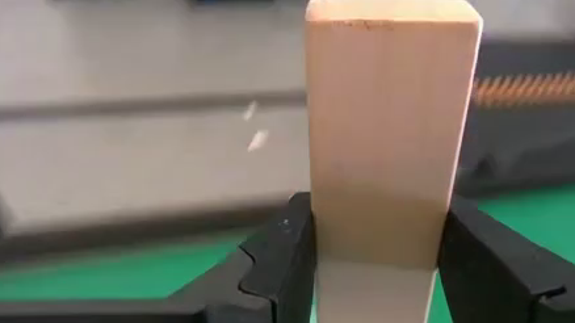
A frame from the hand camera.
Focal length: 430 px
Operator: If I drew a straight line from the surface at (146, 171) to the surface at (403, 301), how long would it be?
Robot: Approx. 4.6 ft
Operator: Depth check: which is nearer the camera, the surface at (250, 188) or the surface at (403, 301)?
Robot: The surface at (403, 301)
Operator: Is the surface at (507, 25) more remote from the camera than the surface at (435, 200)? Reply YES or NO.
Robot: YES
Operator: How far is the surface at (146, 171) from where the picture was taken?
Robot: Approx. 4.7 ft
Operator: Checking: how far is the surface at (214, 59) from my camera right now?
Robot: Approx. 6.2 ft
Operator: camera to the surface at (192, 54) distance pls
Robot: Approx. 6.2 ft
Operator: Say how far the surface at (250, 188) is from the surface at (507, 25).
Robot: Approx. 6.3 ft
